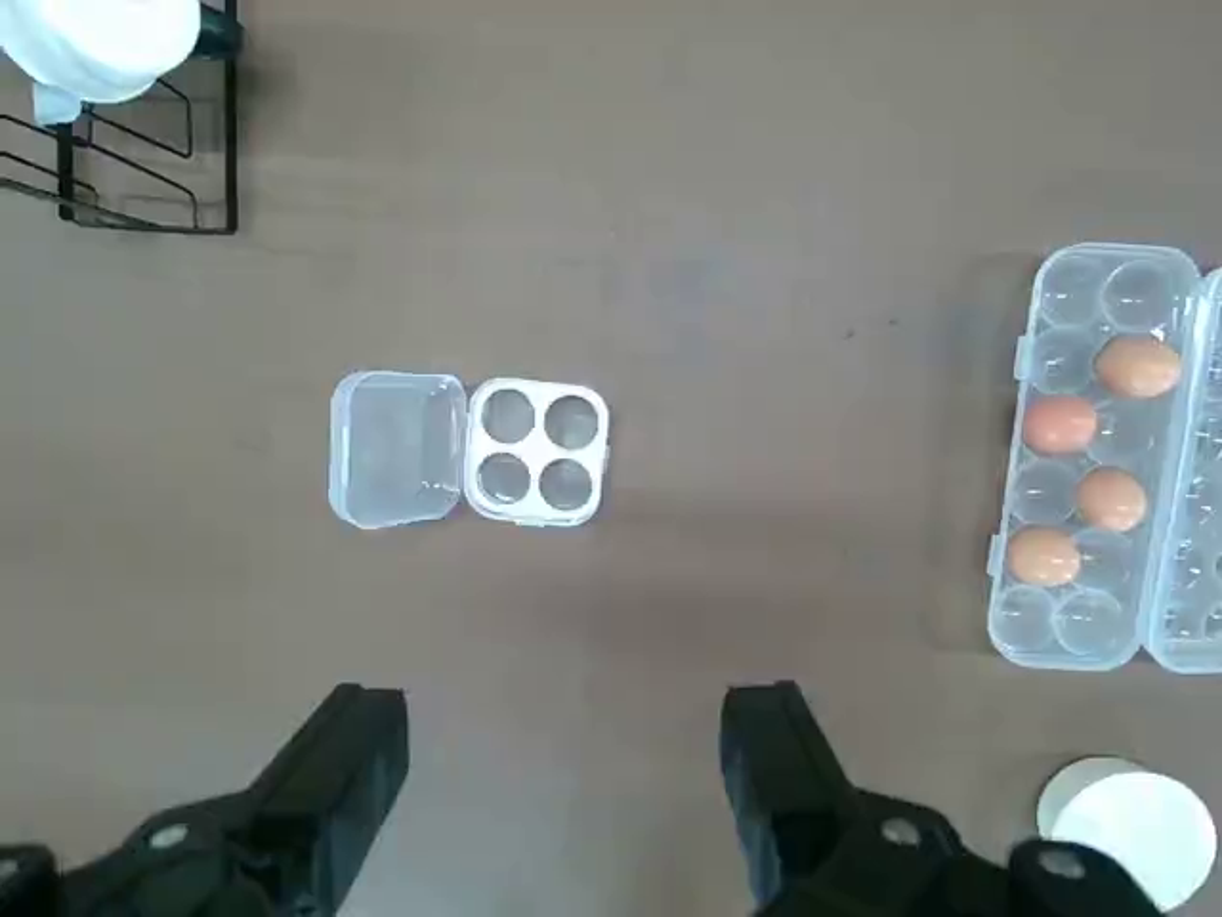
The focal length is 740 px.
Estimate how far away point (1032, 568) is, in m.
0.524
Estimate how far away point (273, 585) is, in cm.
59.7
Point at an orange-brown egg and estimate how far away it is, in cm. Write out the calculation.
Position in the image: (1114, 505)
Opposite edges: (1112, 469), (1112, 530)
Apparent size = 530 - 469 = 61 px
True size ~ 4.4 cm
Distance = focal length * true size / apparent size = 740 * 4.4 / 61 = 53.4 cm
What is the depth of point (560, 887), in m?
0.624
